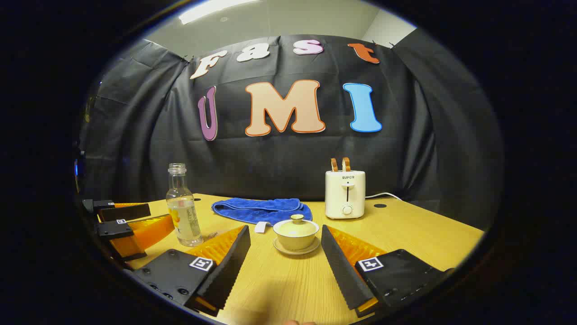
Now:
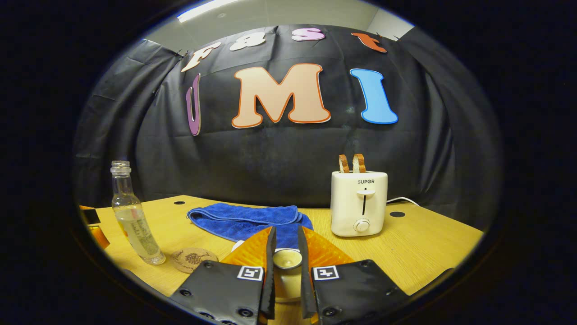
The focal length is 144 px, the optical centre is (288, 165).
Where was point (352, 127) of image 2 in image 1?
[342, 135]
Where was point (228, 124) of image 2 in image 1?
[241, 132]
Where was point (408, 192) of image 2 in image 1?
[390, 188]
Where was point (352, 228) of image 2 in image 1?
[340, 211]
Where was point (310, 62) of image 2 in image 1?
[310, 79]
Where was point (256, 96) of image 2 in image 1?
[265, 109]
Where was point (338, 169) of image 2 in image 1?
[330, 169]
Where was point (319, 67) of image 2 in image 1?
[317, 83]
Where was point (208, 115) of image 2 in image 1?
[222, 124]
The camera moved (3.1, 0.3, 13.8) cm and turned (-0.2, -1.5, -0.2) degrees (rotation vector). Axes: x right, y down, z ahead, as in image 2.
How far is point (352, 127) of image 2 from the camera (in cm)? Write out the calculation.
In image 1: (342, 135)
Lens distortion: too large to triangulate
Estimated depth ≈ 49.9 cm
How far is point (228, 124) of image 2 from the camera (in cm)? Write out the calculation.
In image 1: (241, 132)
Lens distortion: too large to triangulate
Estimated depth ≈ 55.4 cm
